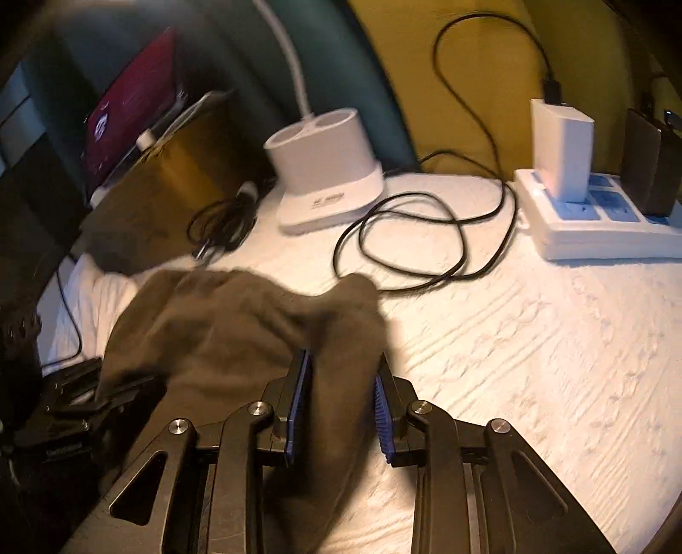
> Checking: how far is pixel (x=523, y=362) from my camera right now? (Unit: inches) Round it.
4 in
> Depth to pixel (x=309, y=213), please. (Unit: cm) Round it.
22 cm
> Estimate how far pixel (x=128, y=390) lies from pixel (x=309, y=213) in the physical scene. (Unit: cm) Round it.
20 cm
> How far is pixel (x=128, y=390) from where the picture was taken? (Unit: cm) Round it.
12 cm
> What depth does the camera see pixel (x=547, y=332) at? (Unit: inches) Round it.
4 in
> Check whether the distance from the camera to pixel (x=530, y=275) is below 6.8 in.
Yes
